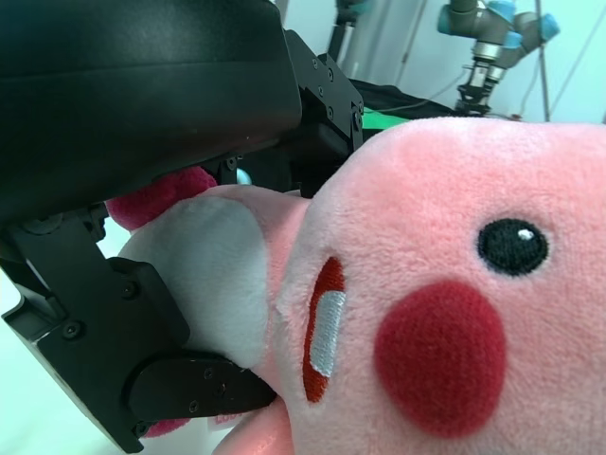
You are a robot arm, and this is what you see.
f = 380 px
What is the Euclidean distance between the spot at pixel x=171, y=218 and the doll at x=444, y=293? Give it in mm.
69 millimetres

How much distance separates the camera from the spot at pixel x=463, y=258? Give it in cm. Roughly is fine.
6 centimetres

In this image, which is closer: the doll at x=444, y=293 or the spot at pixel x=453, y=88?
the doll at x=444, y=293

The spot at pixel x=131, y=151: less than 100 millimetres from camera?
yep

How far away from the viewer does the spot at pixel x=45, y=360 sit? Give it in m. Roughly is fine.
0.07 metres

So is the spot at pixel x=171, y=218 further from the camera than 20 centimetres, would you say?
nope

